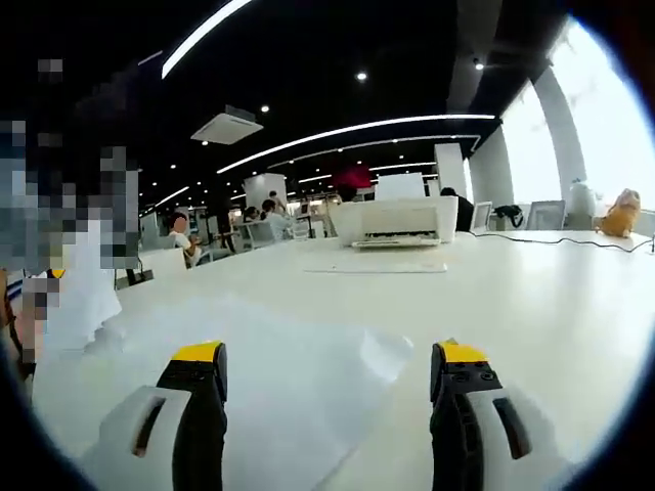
Prompt: What's the range from the camera to the white printer at (x=397, y=220)?
Response: 67.1 centimeters

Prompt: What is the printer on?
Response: On the white table.

Prompt: Let me check the distance from point (x=270, y=148) to point (x=295, y=295).
Response: 458.6 centimeters

Prompt: How far is point (x=230, y=109) from where the picture was taken?
Response: 239.4 centimeters

Prompt: Measure the straight-line distance from the white printer at (x=397, y=220) to point (x=230, y=109).
Response: 302.7 centimeters

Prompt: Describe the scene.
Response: A wide-angle view looks across a white table in a large open office with a black ceiling and long strip lights. A white printer stands on the table, with two black, white and yellow gripper fingers in the foreground. People sit at desks in the background, and bright windows are on the right.

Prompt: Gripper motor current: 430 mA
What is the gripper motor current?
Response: The gripper motor current is 430 mA.

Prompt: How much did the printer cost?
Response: The photo doesn't show the printer's price, so I can't tell.

